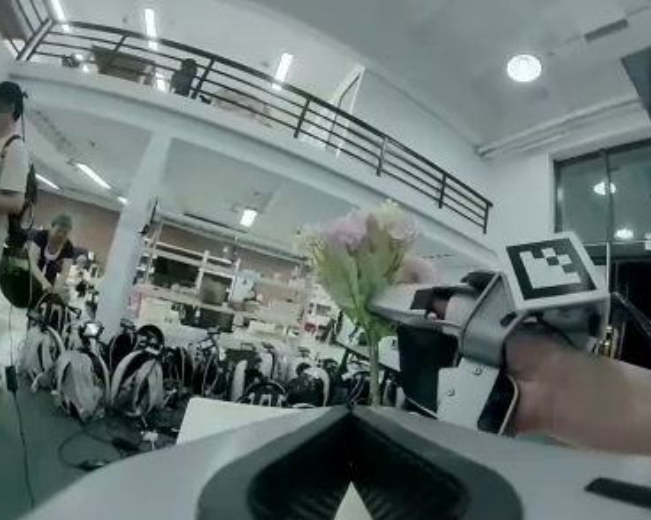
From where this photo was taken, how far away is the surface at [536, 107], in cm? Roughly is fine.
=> approx. 366 centimetres
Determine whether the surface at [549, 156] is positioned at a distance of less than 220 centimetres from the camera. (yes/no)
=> no
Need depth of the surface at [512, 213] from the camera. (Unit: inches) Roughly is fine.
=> approx. 161 inches
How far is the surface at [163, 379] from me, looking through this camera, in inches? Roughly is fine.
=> approx. 68 inches
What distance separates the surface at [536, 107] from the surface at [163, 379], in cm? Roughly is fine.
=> approx. 650 centimetres
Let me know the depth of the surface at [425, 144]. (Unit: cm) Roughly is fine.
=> approx. 420 centimetres
